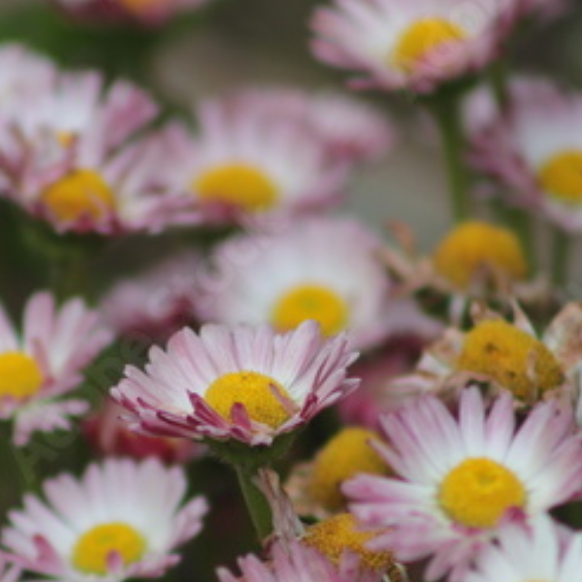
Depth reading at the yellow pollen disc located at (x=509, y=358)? 30.5 centimeters
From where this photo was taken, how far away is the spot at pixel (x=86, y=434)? 36.5 centimeters
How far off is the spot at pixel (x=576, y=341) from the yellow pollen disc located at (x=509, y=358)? 1.2 centimeters
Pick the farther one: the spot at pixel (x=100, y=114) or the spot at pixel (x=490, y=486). The spot at pixel (x=100, y=114)
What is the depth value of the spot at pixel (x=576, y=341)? 31.3 centimeters
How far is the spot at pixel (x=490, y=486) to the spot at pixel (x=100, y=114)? 12.6 centimeters
